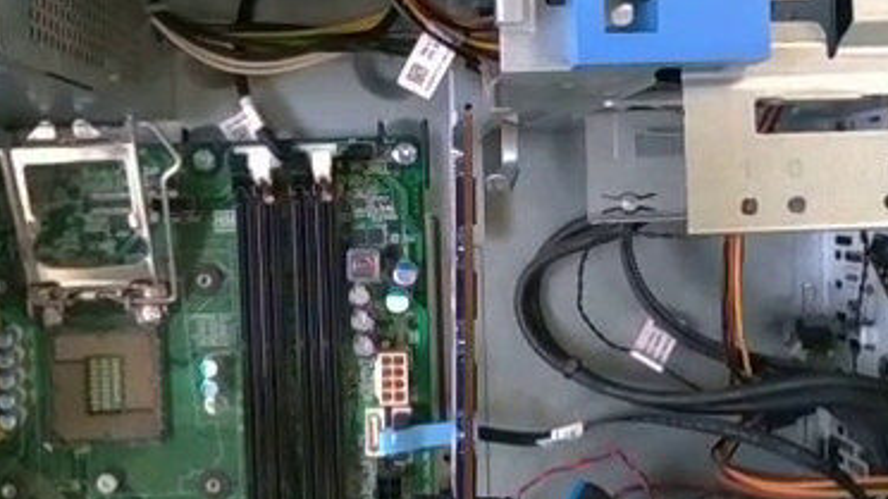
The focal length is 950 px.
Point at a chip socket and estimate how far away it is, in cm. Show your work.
Pixel: (103, 373)
Edges: (53, 385), (161, 385)
Size in pixels = 161 - 53 = 108 px
Actual size ≈ 3.9 cm
Distance = focal length * actual size / size in pixels = 950 * 3.9 / 108 = 34.3 cm
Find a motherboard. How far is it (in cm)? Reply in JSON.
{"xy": [25, 488], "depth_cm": 34.6}
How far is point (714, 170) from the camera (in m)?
0.20
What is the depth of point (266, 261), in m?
0.34
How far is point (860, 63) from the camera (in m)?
0.20
